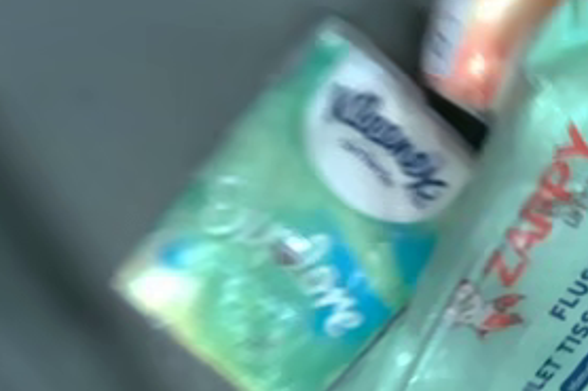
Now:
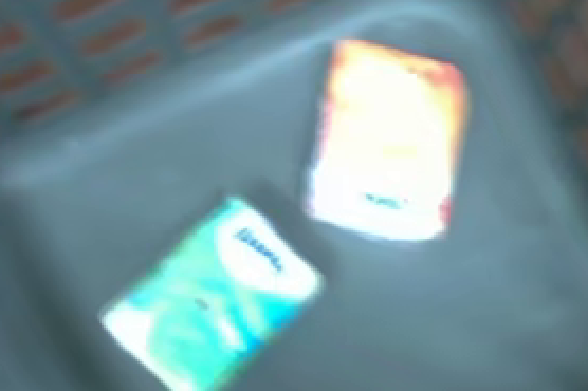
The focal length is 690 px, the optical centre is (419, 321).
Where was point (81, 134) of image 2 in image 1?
out of view
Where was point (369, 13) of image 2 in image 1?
out of view
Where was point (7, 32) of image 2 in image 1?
out of view
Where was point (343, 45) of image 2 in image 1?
out of view
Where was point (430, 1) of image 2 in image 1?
out of view
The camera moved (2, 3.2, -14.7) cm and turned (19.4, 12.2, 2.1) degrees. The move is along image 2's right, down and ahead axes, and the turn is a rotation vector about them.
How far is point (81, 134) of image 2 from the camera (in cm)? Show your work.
Match in image 1: out of view, so can't triangulate
Estimated depth ~ 29.0 cm
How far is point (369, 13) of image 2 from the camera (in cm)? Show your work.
Match in image 1: out of view, so can't triangulate
Estimated depth ~ 30.8 cm
